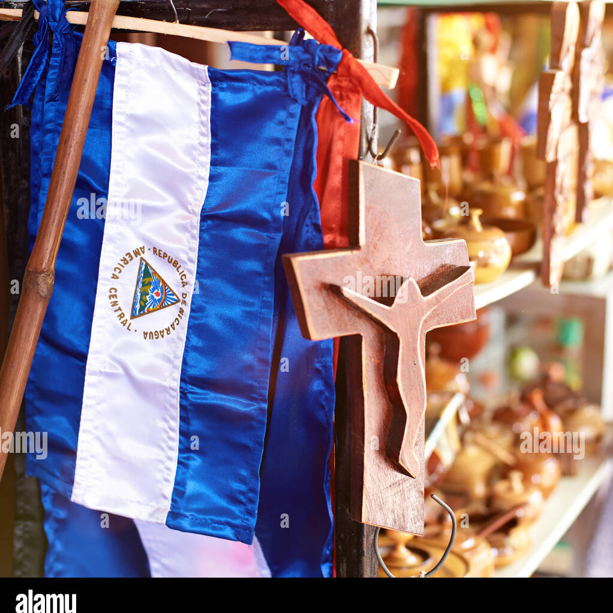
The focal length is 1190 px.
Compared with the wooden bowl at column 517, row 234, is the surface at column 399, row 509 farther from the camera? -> no
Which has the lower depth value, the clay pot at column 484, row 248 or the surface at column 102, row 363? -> the surface at column 102, row 363
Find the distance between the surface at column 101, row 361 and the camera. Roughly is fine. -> around 1.05 m
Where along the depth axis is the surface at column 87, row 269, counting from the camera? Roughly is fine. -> around 1.07 m
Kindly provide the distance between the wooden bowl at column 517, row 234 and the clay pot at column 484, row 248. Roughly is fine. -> around 0.13 m
